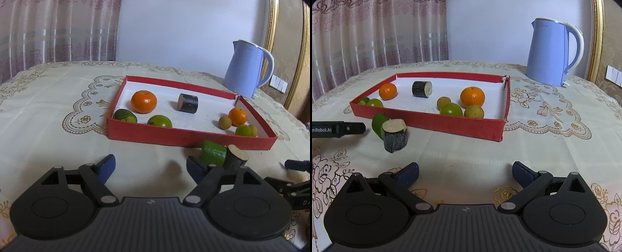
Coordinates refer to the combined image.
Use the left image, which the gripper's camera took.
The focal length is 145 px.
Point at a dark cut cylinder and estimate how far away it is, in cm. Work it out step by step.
Pixel: (188, 103)
Edges: (177, 101), (198, 105)
Apparent span = √((198 - 177)² + (105 - 101)²) = 21 px
True span ≈ 4.1 cm
Depth = focal length · true span / apparent span = 145 · 4.1 / 21 = 28.3 cm
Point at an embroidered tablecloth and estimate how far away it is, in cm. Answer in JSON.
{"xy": [48, 116], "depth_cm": 20.7}
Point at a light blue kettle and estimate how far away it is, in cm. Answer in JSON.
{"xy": [244, 70], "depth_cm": 46.2}
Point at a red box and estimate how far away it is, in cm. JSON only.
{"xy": [174, 138], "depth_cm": 18.6}
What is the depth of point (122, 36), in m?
1.120
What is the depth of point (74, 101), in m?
0.262
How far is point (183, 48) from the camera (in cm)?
103.8
